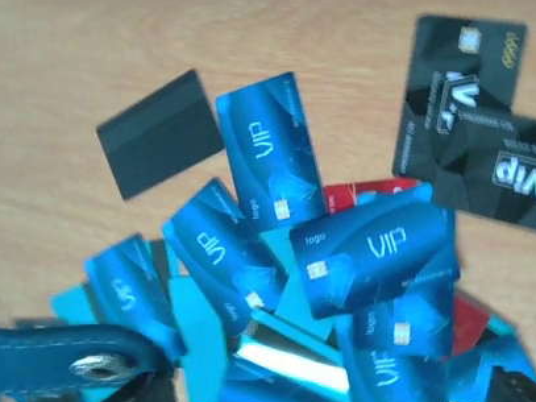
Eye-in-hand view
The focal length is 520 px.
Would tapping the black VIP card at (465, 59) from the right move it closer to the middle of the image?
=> yes
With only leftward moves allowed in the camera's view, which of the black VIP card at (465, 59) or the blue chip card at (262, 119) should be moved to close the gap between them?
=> the black VIP card
